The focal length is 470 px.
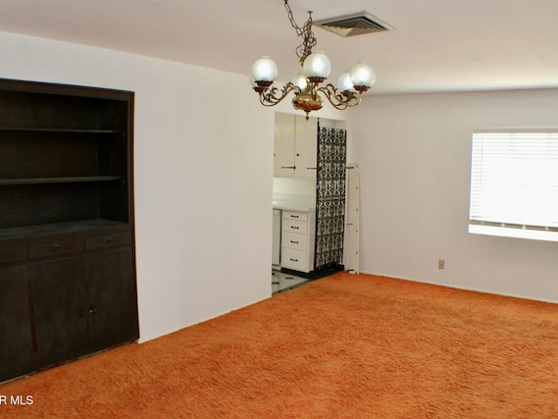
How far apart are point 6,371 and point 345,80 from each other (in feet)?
9.94

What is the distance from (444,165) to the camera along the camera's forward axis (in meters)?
6.01

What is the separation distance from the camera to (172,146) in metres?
4.21

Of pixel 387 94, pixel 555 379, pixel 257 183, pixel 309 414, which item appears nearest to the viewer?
pixel 309 414

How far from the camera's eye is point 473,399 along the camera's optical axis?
10.5ft

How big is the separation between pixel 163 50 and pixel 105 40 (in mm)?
457

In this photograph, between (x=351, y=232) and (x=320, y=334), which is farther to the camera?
(x=351, y=232)

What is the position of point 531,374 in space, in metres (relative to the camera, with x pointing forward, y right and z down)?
(3.61, 1.96, 1.28)

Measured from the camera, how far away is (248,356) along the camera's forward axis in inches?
151

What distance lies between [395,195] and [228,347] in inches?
136

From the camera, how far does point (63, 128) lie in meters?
3.85

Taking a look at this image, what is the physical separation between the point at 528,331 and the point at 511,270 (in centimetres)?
129

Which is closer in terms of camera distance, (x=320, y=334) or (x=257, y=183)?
(x=320, y=334)

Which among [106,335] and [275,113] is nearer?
[106,335]

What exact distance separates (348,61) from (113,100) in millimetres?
1975

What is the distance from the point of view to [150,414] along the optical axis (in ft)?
9.74

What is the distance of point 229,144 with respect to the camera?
477cm

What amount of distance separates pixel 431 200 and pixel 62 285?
14.9 ft

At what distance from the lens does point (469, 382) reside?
11.4 ft

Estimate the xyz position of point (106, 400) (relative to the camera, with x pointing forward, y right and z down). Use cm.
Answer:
(312, -116, 128)

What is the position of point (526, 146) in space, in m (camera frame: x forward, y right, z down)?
(5.41, 2.87, -0.73)

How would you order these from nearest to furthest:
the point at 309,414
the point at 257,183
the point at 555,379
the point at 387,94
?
the point at 309,414, the point at 555,379, the point at 257,183, the point at 387,94

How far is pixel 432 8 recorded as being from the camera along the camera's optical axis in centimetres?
244
